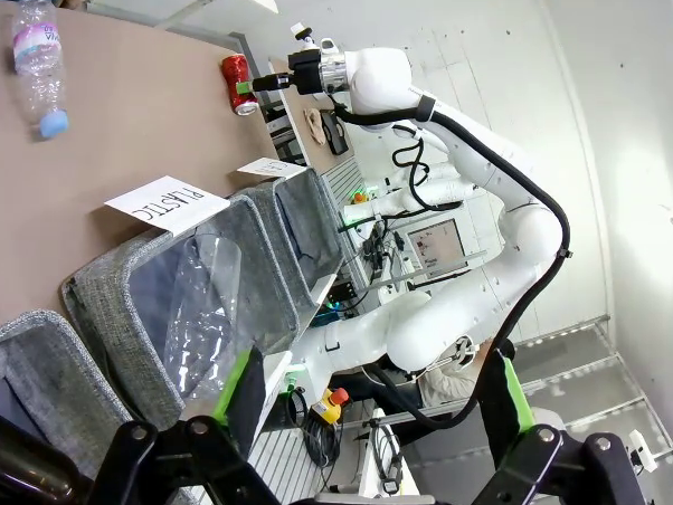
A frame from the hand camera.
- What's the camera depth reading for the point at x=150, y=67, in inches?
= 22.0
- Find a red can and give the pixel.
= x=237, y=84
